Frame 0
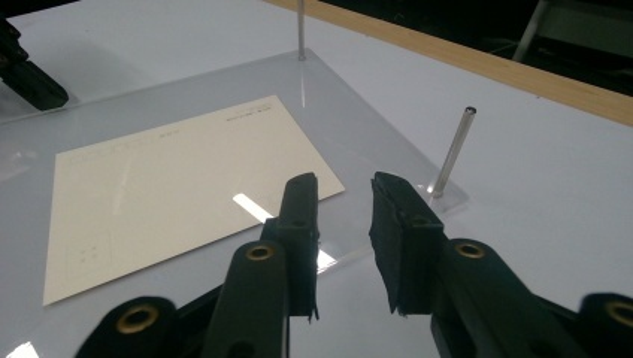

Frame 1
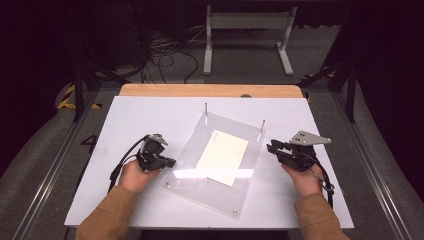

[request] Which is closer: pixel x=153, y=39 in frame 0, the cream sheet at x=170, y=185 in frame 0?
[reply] the cream sheet at x=170, y=185 in frame 0
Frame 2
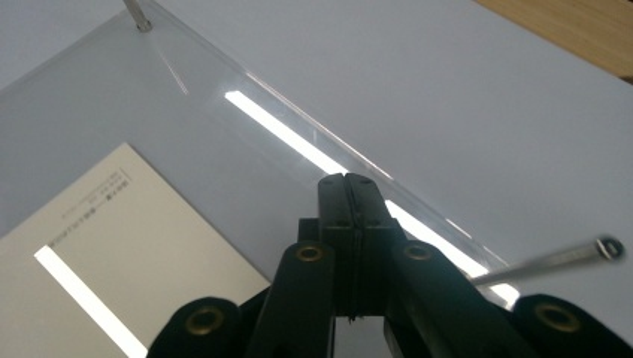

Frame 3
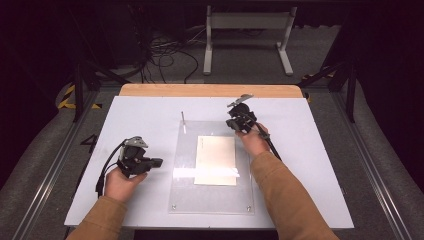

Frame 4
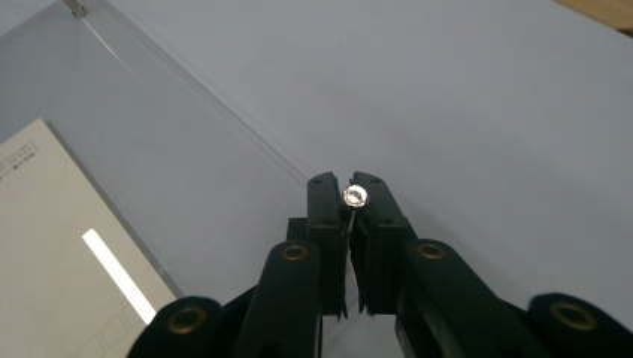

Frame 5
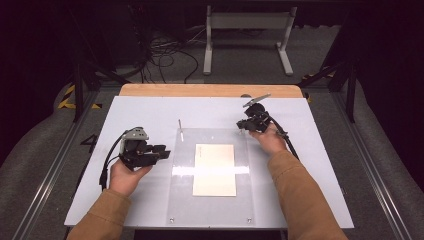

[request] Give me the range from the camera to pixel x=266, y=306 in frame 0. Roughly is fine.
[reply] 0.06 m
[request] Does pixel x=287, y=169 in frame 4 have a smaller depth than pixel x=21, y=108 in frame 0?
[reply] yes
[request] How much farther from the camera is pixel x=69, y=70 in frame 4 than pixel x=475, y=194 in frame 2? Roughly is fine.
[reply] 0.03 m
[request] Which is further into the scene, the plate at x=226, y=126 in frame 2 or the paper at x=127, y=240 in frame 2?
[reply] the plate
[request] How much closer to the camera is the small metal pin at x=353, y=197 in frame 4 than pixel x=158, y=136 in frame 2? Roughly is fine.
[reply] 0.07 m
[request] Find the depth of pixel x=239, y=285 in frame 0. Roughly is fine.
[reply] 0.06 m
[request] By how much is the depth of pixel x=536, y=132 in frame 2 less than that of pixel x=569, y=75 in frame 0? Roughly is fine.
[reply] 1.42 m
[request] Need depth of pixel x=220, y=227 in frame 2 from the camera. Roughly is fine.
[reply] 0.14 m
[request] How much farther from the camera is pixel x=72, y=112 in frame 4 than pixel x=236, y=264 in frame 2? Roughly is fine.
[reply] 0.03 m
